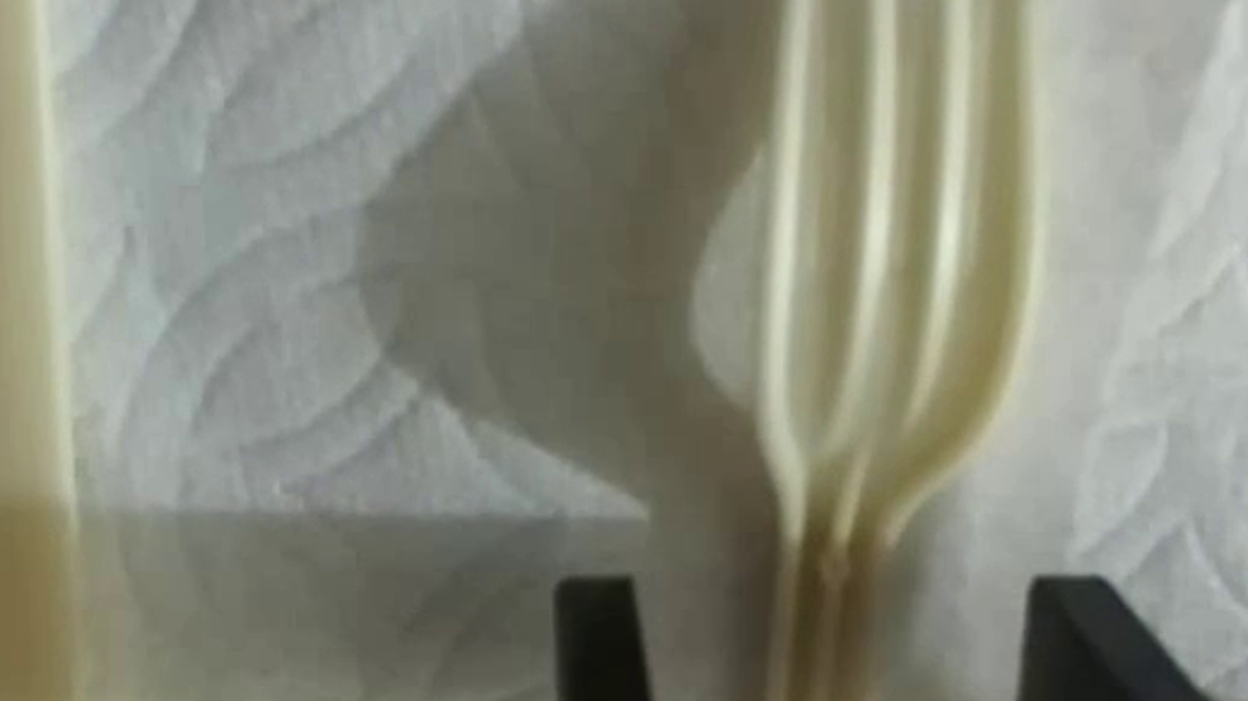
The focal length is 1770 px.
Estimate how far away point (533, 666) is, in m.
0.179
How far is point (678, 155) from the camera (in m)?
0.160
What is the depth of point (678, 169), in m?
0.161
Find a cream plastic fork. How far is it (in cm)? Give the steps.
Pixel: (902, 121)
Edge pixels: (758, 409), (989, 419)
Apparent span = sqrt((989 - 758)^2 + (419 - 409)^2) = 231 px
Actual span: about 2.1 cm
Distance from the camera = focal length * actual span / apparent span = 1770 * 2.1 / 231 = 16.1 cm
